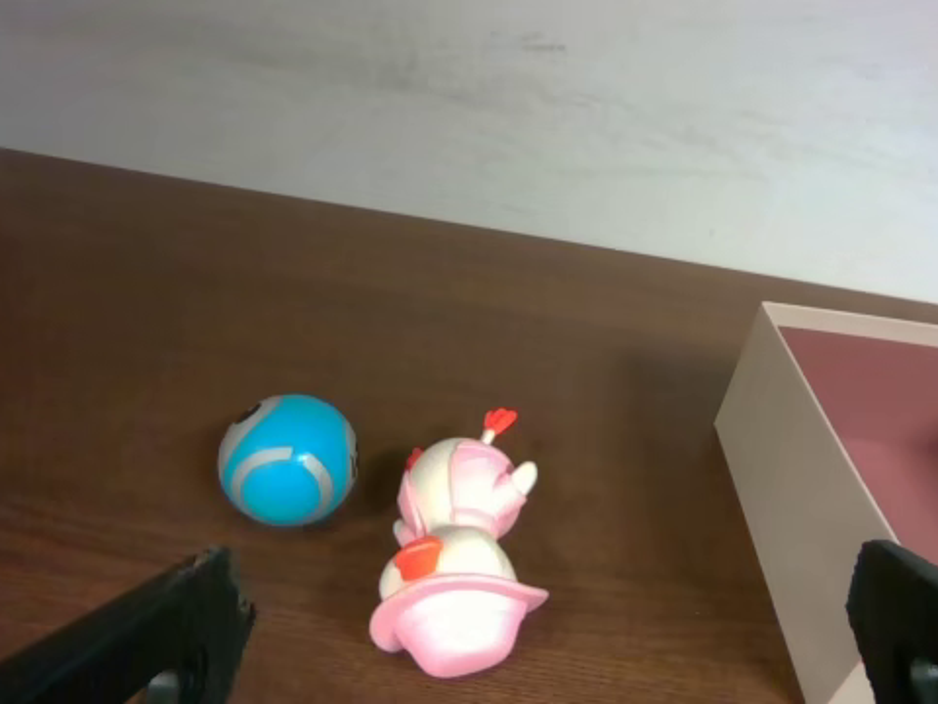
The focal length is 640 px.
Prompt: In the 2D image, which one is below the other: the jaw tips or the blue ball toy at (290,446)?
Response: The jaw tips

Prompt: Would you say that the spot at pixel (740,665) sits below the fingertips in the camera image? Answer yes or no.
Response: Yes

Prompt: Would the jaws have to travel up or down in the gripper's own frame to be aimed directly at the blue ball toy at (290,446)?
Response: down

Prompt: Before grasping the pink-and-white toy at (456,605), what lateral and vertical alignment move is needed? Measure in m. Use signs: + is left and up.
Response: 0.035, -0.109

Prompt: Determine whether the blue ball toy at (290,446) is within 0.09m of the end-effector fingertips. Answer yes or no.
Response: No

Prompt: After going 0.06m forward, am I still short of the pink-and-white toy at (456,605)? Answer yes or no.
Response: Yes

